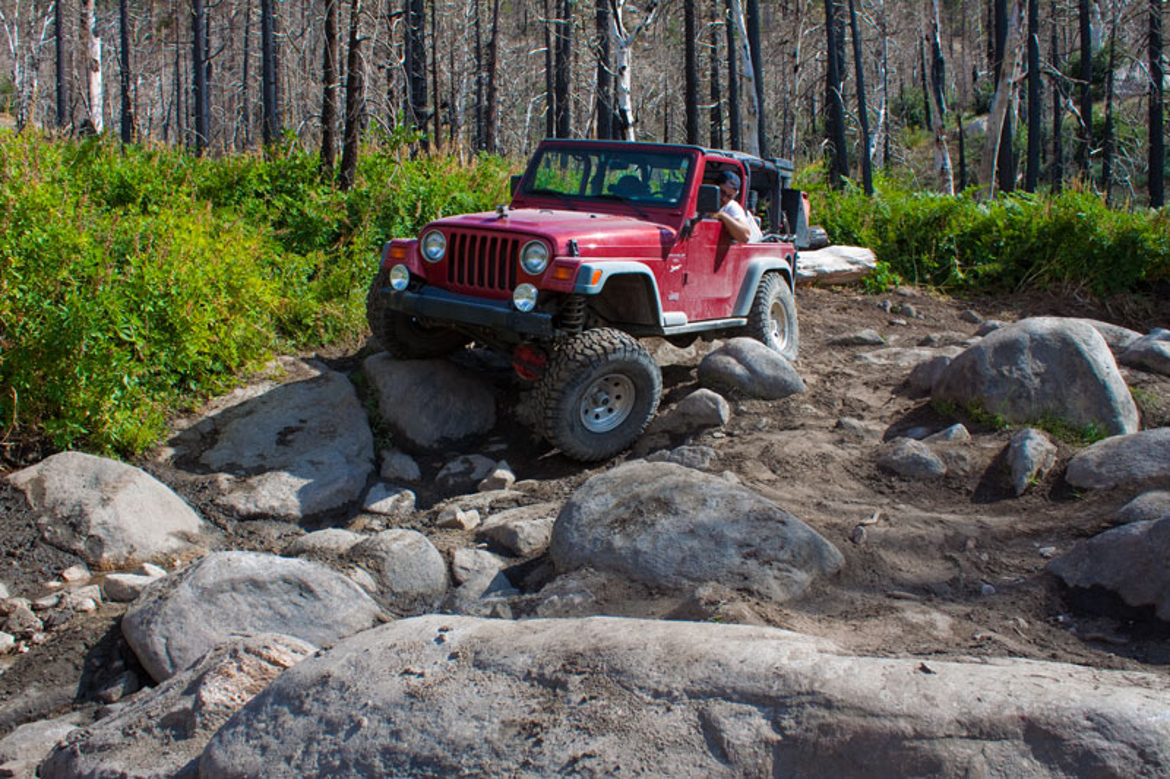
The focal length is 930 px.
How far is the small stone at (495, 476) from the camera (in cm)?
627.9
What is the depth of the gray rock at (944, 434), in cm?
620.7
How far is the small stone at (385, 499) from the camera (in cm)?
614.1
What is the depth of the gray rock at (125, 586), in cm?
477.0
